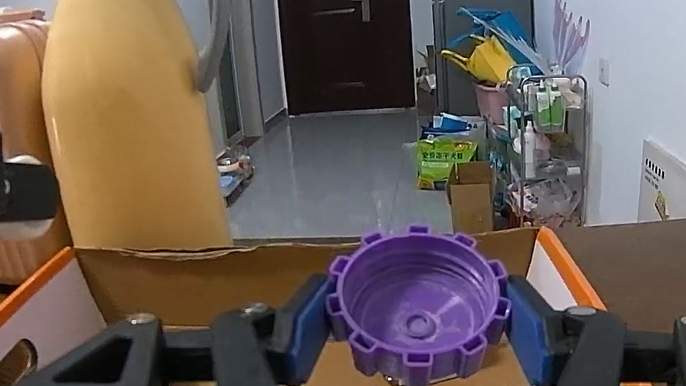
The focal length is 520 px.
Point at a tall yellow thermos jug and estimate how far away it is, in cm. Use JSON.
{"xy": [126, 79], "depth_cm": 32.9}
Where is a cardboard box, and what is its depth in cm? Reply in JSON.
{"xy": [473, 181], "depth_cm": 209.0}
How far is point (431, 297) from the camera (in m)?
0.14
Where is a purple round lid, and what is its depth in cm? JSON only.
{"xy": [418, 307], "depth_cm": 13.9}
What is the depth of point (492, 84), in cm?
253.8
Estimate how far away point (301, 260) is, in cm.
31.9
